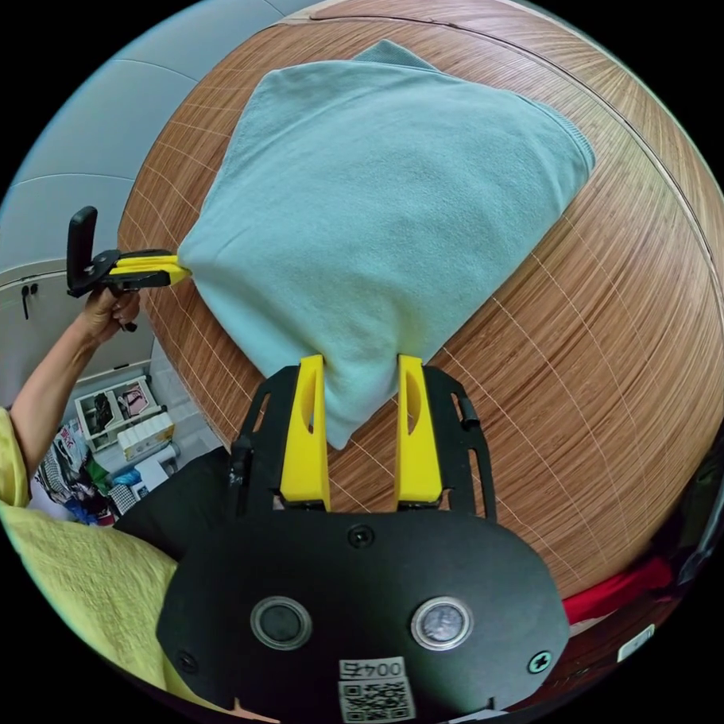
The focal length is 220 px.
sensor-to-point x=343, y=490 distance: 9.9 in
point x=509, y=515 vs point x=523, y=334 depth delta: 1.4 in
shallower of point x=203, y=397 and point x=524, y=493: point x=524, y=493
